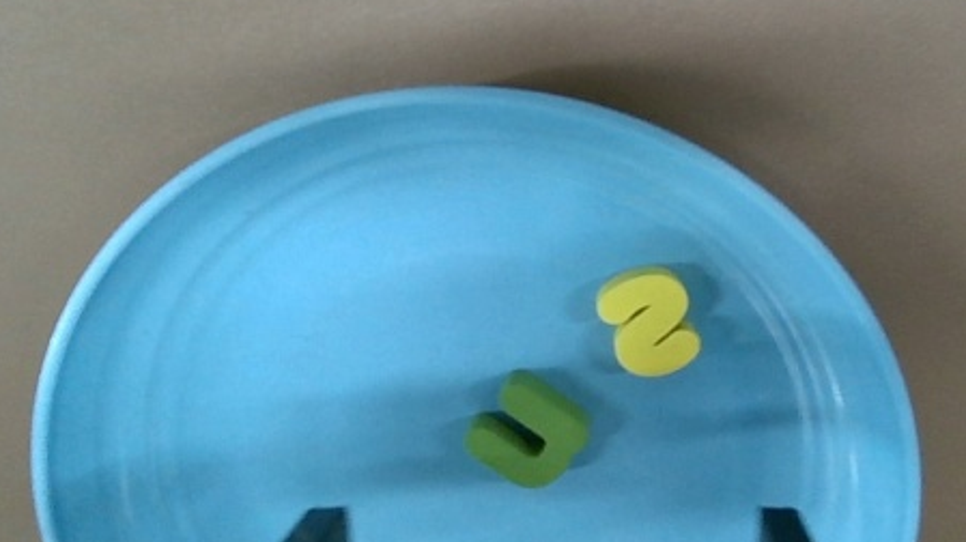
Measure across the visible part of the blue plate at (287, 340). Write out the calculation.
Physical span ≈ 18.6 cm
Opposite edges: (37, 408), (908, 408)
Apparent span = 908 - 37 = 871 px
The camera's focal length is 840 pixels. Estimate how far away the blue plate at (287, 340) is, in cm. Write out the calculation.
Depth = focal length · physical span / apparent span = 840 · 18.6 / 871 = 17.9 cm
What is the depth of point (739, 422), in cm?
19.8
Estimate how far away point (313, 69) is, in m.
0.182
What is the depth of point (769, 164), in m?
0.188
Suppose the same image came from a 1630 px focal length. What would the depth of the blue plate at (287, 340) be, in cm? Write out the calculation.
Depth = focal length · physical span / apparent span = 1630 · 18.6 / 871 = 34.8 cm
